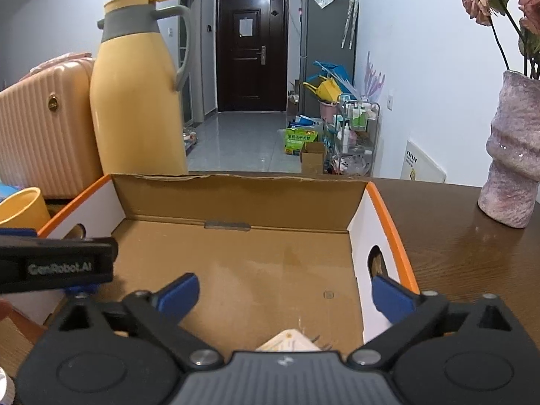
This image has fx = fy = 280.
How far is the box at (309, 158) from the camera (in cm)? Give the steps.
True span ≈ 18.6 cm
Edges: (300, 158), (325, 158)
Span in pixels = 325 - 300 = 25 px
Distance from the camera = focal length · true span / span in pixels = 280 · 18.6 / 25 = 208.3 cm
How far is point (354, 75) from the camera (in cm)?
253.4
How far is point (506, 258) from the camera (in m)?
0.286
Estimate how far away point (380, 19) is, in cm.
157.3
